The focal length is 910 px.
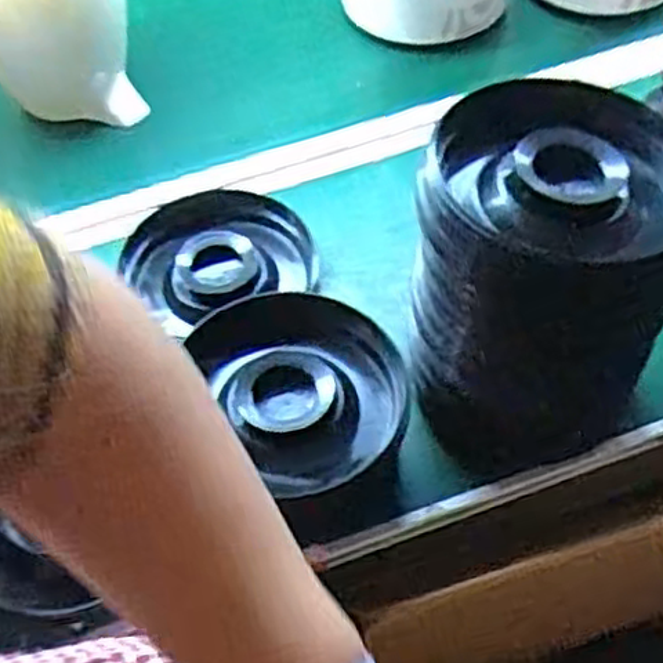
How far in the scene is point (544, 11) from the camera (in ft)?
3.060

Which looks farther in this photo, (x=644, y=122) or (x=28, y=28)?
(x=28, y=28)

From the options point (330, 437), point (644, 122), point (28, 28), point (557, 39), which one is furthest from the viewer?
point (557, 39)

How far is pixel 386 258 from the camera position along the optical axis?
740 mm

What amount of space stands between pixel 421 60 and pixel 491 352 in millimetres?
441

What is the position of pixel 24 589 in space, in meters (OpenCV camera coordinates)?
(-0.191, 0.161, 0.550)

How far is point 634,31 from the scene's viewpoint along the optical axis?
2.980 feet

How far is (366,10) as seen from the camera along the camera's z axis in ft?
3.222

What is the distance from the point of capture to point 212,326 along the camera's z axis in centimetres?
61.2

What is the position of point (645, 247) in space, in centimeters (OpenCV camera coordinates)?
(18.0, -4.7, 53.0)

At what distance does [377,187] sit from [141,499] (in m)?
0.539

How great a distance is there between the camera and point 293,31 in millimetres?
1093

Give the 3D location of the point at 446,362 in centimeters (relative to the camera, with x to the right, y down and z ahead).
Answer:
(7.5, 2.1, 59.5)

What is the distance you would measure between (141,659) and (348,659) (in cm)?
18.3

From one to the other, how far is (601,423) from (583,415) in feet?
0.055

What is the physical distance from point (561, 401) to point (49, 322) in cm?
41.0

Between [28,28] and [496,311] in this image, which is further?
[28,28]

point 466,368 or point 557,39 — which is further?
point 557,39

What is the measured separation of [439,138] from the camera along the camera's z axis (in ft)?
1.797

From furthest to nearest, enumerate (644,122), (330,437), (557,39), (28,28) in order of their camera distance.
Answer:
(557,39) > (28,28) > (330,437) > (644,122)

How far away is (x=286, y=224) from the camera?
0.745 meters

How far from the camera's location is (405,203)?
2.524ft

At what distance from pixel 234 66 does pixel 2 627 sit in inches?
29.85
